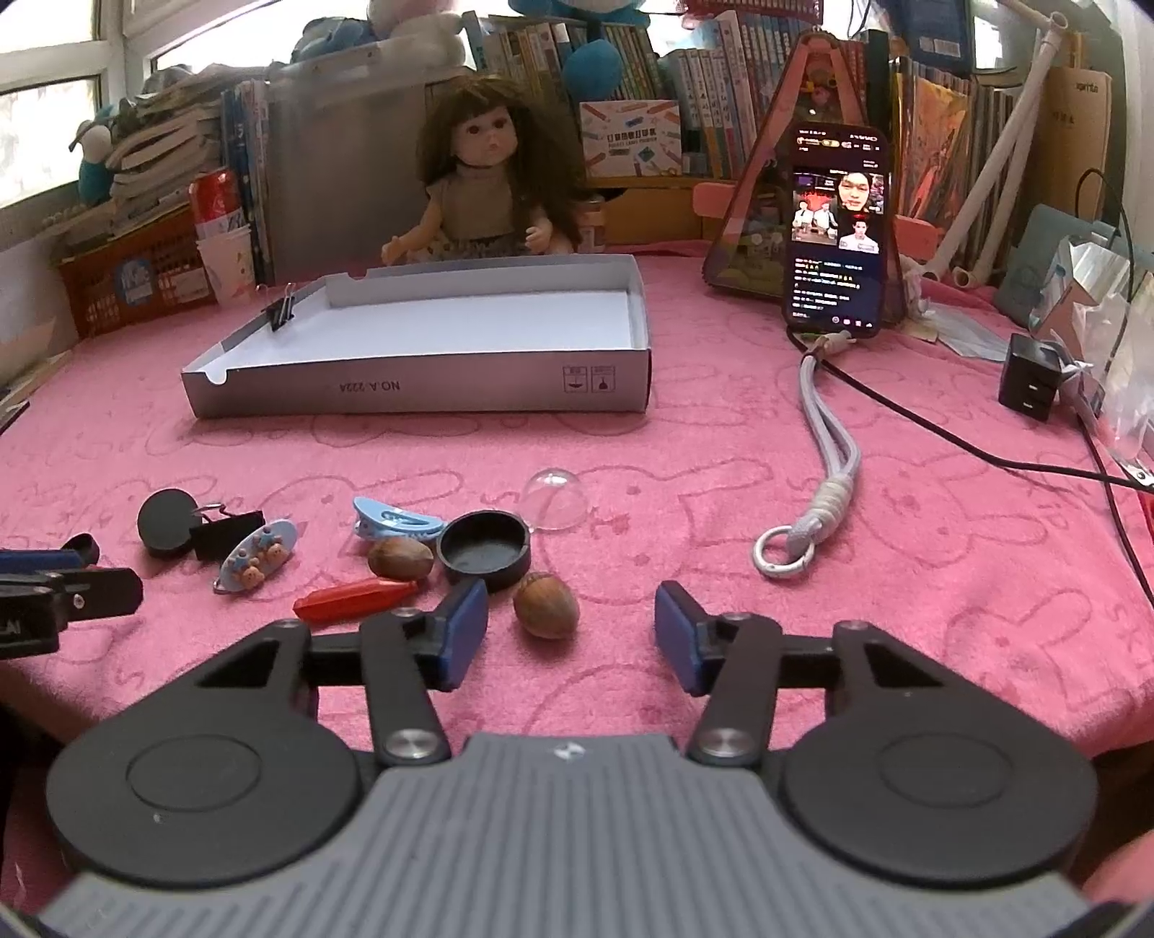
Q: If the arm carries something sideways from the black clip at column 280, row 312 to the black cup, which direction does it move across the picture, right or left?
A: right
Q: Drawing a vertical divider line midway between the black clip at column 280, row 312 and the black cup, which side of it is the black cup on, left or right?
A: right
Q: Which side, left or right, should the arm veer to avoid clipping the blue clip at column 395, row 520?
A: right
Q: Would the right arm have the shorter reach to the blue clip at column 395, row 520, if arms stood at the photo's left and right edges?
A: no
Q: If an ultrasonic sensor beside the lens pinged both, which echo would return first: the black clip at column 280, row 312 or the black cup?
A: the black cup
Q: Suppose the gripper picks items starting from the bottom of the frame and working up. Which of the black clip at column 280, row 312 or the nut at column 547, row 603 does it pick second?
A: the black clip
